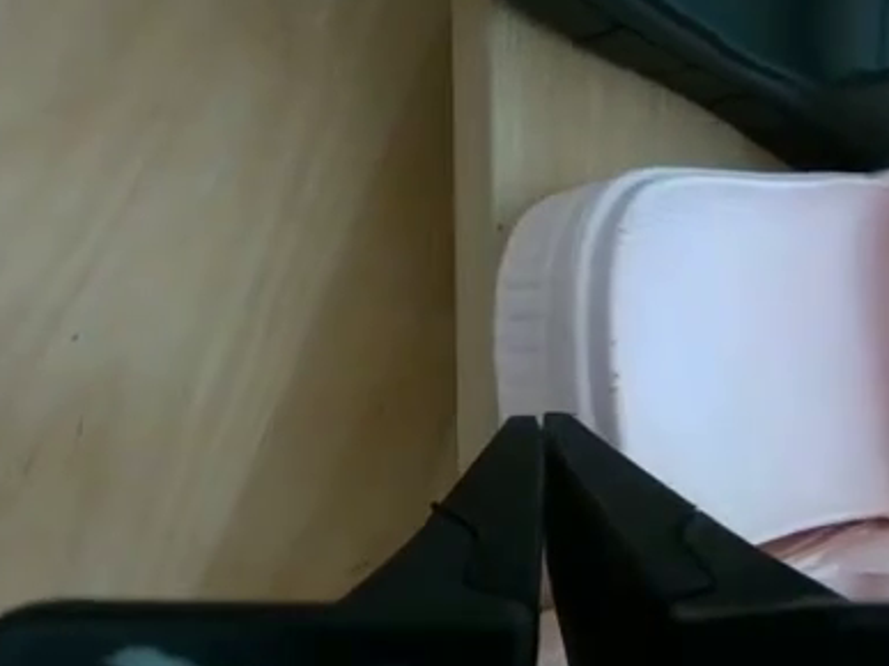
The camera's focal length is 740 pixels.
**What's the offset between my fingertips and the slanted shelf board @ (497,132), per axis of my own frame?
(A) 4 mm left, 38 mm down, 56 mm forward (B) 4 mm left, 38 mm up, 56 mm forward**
B

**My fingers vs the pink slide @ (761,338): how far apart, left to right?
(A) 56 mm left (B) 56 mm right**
B

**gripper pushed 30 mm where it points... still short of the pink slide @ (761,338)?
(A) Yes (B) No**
A

